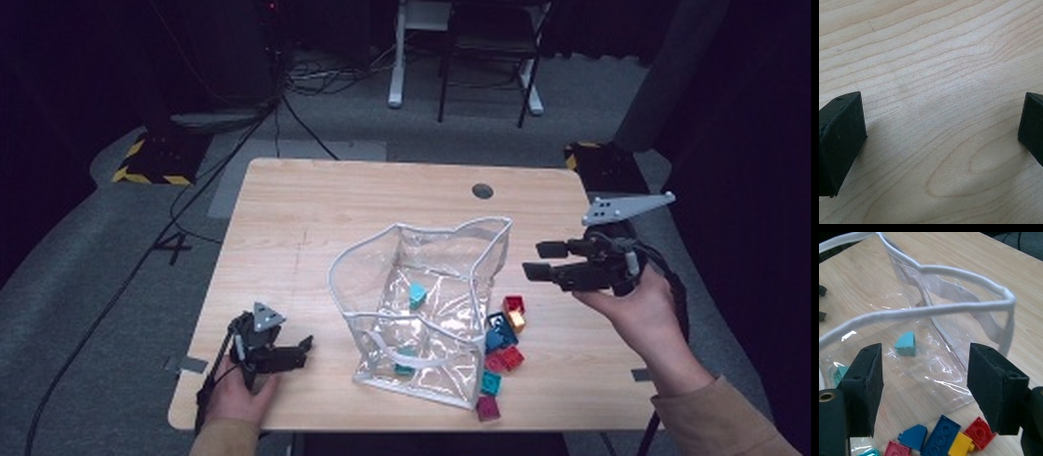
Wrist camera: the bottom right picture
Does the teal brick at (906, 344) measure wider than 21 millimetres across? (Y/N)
Y
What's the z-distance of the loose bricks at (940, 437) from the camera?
Close to 28.5 centimetres.
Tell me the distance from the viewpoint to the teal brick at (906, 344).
I'd estimate 34.8 centimetres.
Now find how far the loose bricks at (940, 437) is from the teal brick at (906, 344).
Straight line: 15.4 centimetres.
